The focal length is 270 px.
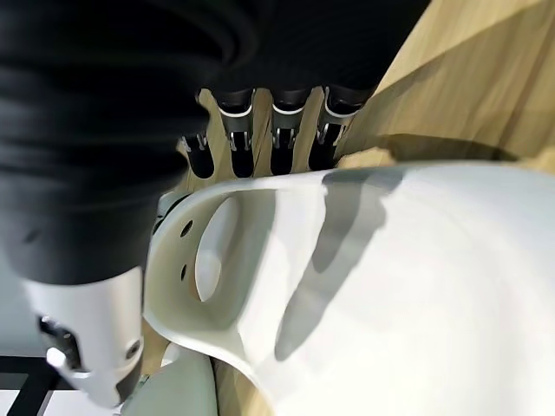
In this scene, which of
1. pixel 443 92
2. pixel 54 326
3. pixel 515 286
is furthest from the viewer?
pixel 443 92

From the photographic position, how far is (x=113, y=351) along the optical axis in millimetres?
71

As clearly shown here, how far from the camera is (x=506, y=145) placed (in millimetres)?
108

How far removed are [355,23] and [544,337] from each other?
0.322ft

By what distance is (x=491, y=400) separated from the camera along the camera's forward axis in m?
0.087

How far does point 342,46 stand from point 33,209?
0.242 ft

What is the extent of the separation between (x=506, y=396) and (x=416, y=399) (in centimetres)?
3.3

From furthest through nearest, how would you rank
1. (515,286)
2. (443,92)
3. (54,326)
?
(443,92), (515,286), (54,326)

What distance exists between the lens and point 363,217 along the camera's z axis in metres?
0.122

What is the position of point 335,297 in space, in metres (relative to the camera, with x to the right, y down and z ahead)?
(0.035, 0.038, 0.137)

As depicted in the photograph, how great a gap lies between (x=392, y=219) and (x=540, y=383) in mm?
66

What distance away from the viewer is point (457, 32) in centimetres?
12.1

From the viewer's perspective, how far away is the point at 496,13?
109 mm

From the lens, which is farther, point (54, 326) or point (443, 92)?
point (443, 92)

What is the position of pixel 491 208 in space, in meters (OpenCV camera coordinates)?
(0.074, -0.004, 0.090)

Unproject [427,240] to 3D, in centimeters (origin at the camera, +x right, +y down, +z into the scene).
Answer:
(6.4, 0.8, 10.8)

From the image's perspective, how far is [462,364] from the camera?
0.096m

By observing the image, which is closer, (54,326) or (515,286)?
(54,326)

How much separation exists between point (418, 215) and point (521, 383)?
2.35 inches

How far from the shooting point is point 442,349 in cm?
10.2

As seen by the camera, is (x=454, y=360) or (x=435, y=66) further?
(x=435, y=66)

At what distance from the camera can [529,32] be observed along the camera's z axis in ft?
0.333

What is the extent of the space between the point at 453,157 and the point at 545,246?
0.056 m
